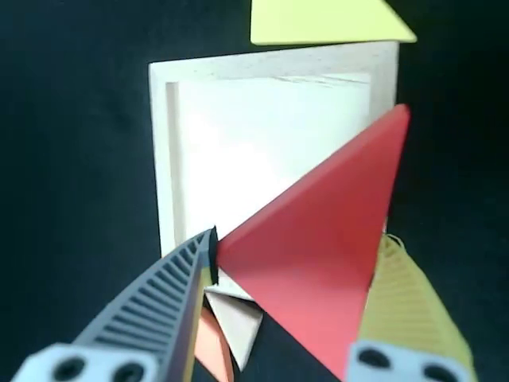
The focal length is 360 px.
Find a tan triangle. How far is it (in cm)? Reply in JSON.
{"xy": [239, 320], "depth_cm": 19.3}
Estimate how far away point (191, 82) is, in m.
0.186
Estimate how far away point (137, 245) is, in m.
0.228
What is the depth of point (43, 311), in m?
0.289
